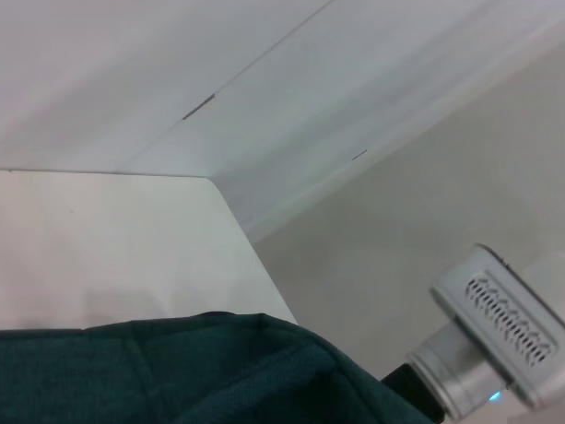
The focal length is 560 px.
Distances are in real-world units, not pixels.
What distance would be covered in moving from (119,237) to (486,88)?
44.81 inches

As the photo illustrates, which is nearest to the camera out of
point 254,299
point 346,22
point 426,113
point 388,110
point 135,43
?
point 135,43

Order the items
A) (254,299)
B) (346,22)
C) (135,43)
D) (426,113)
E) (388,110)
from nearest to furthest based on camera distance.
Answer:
1. (135,43)
2. (346,22)
3. (254,299)
4. (388,110)
5. (426,113)

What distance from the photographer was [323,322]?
164.5cm

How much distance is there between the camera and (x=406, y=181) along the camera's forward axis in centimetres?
154.3

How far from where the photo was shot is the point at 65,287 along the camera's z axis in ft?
1.552

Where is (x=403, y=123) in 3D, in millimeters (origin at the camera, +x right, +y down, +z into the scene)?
(263, -192, 1229)

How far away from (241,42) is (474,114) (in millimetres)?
1128

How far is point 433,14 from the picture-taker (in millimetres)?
677

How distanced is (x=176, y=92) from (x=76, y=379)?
0.876 feet

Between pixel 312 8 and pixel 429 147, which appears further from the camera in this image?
pixel 429 147

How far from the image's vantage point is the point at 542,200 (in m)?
1.466

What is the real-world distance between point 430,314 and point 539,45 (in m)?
0.739

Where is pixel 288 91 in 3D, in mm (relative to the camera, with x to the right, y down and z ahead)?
(8, -144, 673)

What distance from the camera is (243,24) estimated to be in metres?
0.473

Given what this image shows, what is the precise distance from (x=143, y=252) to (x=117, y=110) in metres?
0.165

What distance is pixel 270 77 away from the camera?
23.86 inches

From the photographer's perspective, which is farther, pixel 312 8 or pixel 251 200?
pixel 251 200

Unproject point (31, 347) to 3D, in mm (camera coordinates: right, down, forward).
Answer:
(-174, 94, 393)

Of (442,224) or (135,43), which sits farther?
(442,224)

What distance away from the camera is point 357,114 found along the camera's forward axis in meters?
0.940

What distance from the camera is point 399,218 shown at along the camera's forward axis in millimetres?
1557

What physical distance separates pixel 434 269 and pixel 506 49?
65.8cm
